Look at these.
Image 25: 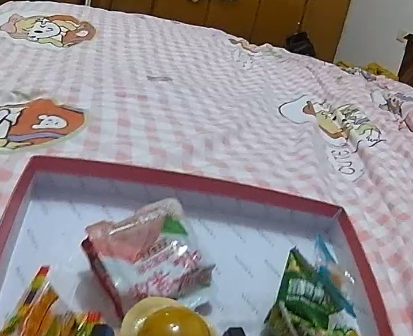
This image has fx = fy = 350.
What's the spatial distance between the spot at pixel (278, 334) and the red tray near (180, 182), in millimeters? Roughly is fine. 142 millimetres
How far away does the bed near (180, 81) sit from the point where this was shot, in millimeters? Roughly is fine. 742 millimetres
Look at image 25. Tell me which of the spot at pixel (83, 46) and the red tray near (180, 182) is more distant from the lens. the spot at pixel (83, 46)
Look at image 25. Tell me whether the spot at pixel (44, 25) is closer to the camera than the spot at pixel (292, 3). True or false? true
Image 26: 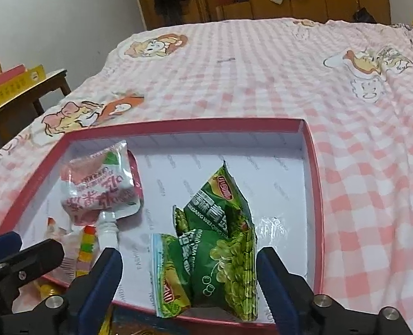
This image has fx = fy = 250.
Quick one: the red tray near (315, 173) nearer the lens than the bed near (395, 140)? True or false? true
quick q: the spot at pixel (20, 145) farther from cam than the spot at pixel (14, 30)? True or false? false
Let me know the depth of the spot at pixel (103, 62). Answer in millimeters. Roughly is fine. 2207 millimetres
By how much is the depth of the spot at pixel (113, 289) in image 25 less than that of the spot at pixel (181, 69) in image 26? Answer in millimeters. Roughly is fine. 442 millimetres
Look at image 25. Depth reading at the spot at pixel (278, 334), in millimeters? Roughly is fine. 210 millimetres
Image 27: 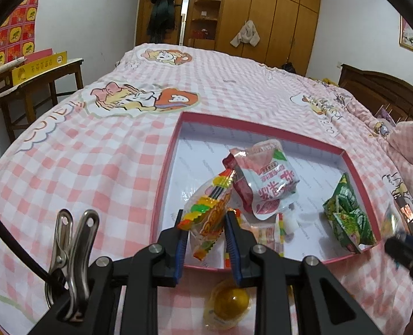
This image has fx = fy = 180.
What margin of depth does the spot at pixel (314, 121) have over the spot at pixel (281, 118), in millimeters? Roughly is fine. 65 millimetres
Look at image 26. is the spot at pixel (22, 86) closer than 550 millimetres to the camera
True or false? false
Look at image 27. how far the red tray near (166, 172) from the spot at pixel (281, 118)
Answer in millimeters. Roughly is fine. 345 millimetres
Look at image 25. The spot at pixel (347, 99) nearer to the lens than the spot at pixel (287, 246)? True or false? false
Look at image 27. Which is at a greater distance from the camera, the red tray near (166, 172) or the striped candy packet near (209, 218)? the red tray
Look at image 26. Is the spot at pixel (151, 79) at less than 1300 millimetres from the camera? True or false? true
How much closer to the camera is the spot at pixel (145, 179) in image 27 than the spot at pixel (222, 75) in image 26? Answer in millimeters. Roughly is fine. 359 millimetres
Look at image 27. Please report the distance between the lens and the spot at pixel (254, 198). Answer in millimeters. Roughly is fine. 145 millimetres
